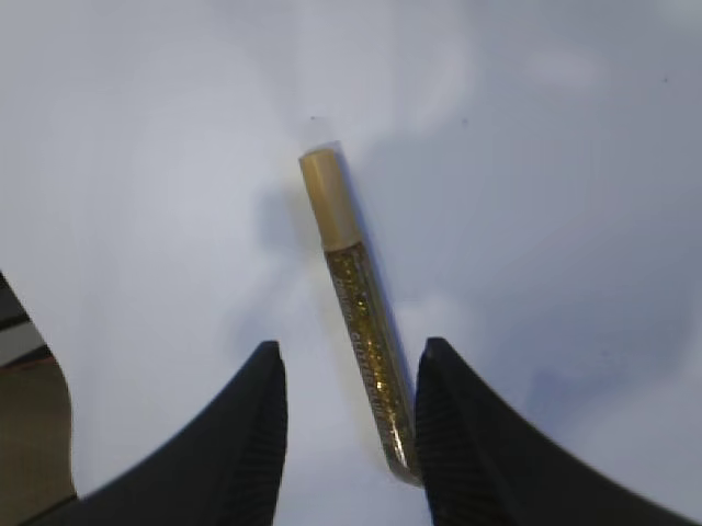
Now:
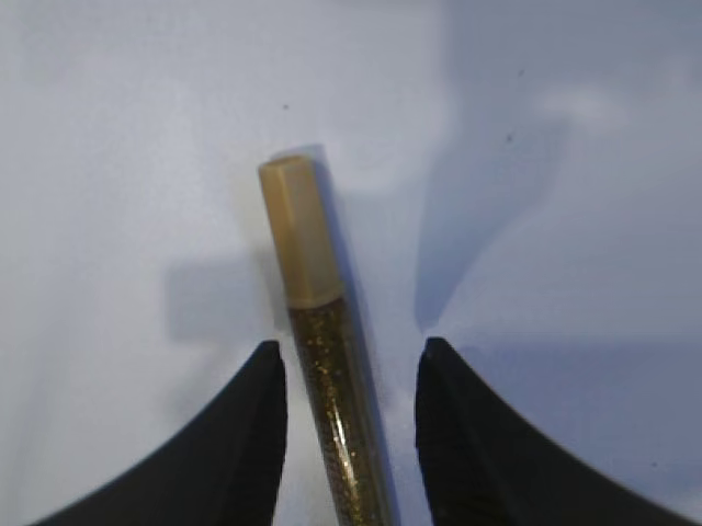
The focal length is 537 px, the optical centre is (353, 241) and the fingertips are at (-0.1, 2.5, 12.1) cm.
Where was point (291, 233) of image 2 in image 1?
[323, 202]
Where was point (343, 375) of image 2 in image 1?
[367, 296]
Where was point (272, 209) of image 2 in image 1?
[309, 186]
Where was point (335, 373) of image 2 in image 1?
[361, 294]
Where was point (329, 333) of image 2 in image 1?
[355, 267]
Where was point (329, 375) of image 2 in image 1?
[357, 296]
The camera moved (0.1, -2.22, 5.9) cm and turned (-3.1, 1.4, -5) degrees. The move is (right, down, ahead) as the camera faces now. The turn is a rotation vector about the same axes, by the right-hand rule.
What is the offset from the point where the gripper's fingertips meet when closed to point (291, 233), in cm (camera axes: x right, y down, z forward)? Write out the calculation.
Match in image 1: (323, 202)
Lens distortion: small
Without the rotation = (323, 202) rotated by (3.1, -1.4, 5) degrees = (314, 170)
Parallax in y = 170 - 233 = -63 px
Pixels from centre = 170 - 241 = -71 px
Depth = (focal length · move down - pixels from centre · move ahead) / parallax = (537 · (-2.22) - (-71) · 5.9) / (-63) = (-1192.14 - (-418.9)) / (-63) = -773.24 / (-63) = 12.3 cm
Right of the camera = (x - centre x) · depth / focal length = (291 - 353) · 12.3 / 537 = -1.4 cm
Down from the camera = (y - centre y) · depth / focal length = (233 - 241) · 12.3 / 537 = -0.2 cm
From the fingertips = (right, down, depth) - fingertips = (-1.4, -0.2, 12.3) - (-0.1, 2.5, 12.1) = (-1.3, -2.7, 0.2) cm
Between the fingers? no
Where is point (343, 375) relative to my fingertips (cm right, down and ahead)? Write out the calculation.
Match in image 1: (367, 296)
Lens distortion: small
Without the rotation = (367, 296) rotated by (3.1, -1.4, 5) degrees = (350, 267)
Parallax in y = 267 - 375 = -108 px
Pixels from centre = 267 - 241 = 26 px
Depth = (focal length · move down - pixels from centre · move ahead) / parallax = (537 · (-2.22) - 26 · 5.9) / (-108) = (-1192.14 - 153.4) / (-108) = -1345.54 / (-108) = 12.5 cm
Right of the camera = (x - centre x) · depth / focal length = (343 - 353) · 12.5 / 537 = -0.2 cm
Down from the camera = (y - centre y) · depth / focal length = (375 - 241) · 12.5 / 537 = 3.1 cm
From the fingertips = (right, down, depth) - fingertips = (-0.2, 3.1, 12.5) - (-0.1, 2.5, 12.1) = (-0.1, 0.6, 0.4) cm
Between the fingers? yes
